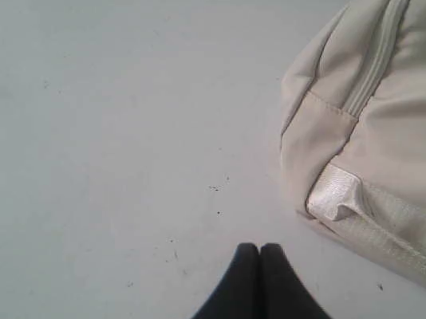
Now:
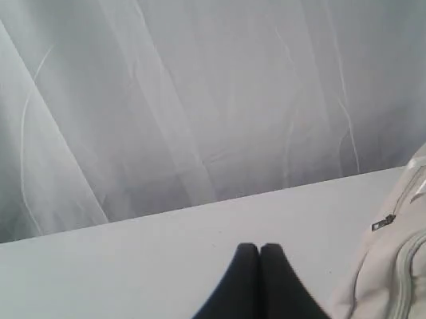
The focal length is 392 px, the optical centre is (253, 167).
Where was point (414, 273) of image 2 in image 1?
[404, 25]
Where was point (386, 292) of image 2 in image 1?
[359, 58]
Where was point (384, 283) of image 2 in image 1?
[360, 44]
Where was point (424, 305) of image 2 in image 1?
[400, 75]
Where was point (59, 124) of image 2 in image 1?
out of view
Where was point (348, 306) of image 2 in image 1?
[307, 79]
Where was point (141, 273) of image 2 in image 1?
[66, 46]
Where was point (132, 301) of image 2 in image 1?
[50, 69]
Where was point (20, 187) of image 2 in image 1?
out of view
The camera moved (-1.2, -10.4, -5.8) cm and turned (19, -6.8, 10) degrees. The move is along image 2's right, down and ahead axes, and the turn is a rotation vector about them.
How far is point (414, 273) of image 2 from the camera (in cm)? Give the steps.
Same point in image 1: (404, 25)
Lens distortion: small
Corrected for the turn = (404, 25) rotated by (-19, 6.8, -10) degrees = (431, 130)
Parallax in y = 130 - 273 = -143 px
Pixels from centre = 130 - 167 = -37 px
Depth = (focal length * move down - pixels from centre * move ahead) / parallax = (392 * (-10.4) - (-37) * (-5.8)) / (-143) = (-4076.8 - 214.6) / (-143) = -4291.4 / (-143) = 30.0 cm
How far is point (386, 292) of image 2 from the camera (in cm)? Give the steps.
Same point in image 1: (359, 58)
Lens distortion: small
Corrected for the turn = (359, 58) rotated by (-19, 6.8, -10) degrees = (396, 168)
Parallax in y = 168 - 292 = -124 px
Pixels from centre = 168 - 167 = 1 px
Depth = (focal length * move down - pixels from centre * move ahead) / parallax = (392 * (-10.4) - 1 * (-5.8)) / (-124) = (-4076.8 - (-5.8)) / (-124) = -4071 / (-124) = 32.8 cm
